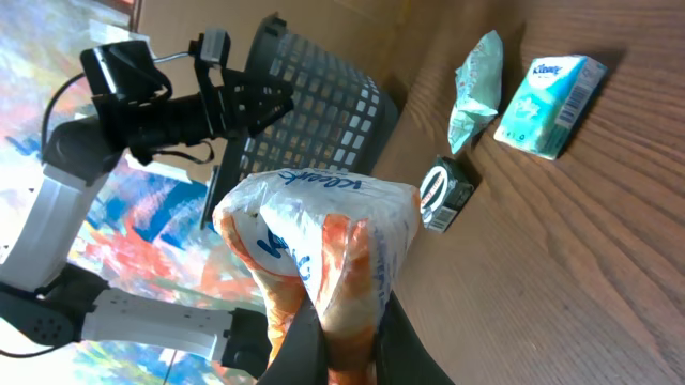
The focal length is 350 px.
> What is the depth value of the teal packet located at <478, 74>? Answer in a sentence.
The teal packet located at <478, 74> sits 0.348 m from the camera.
> How wide is the green-and-white Kleenex tissue pack where the fingers would close on it? Answer in a sentence.
The span of the green-and-white Kleenex tissue pack from edge to edge is 0.051 m.
> What's the depth of the green-and-white Kleenex tissue pack in this frame? Answer in a sentence.
Measured from the camera, the green-and-white Kleenex tissue pack is 0.247 m away.
